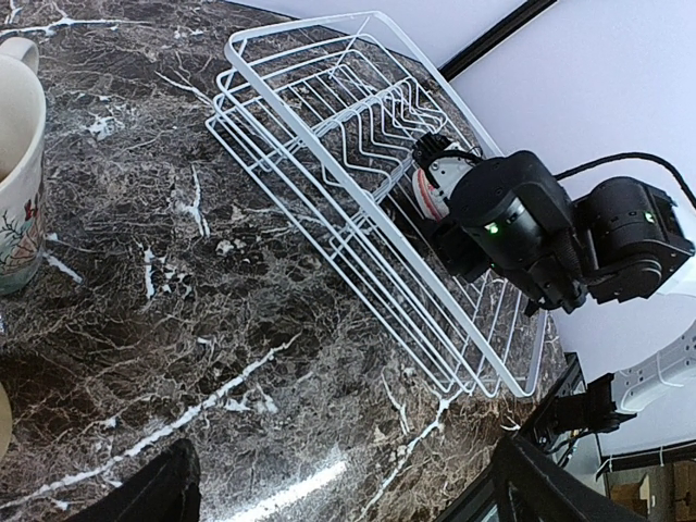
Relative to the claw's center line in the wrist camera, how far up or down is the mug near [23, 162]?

7.9 cm up

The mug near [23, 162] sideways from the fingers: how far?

12.9 cm left

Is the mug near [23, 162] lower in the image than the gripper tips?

no

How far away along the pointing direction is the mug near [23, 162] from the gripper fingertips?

approx. 5.2 cm

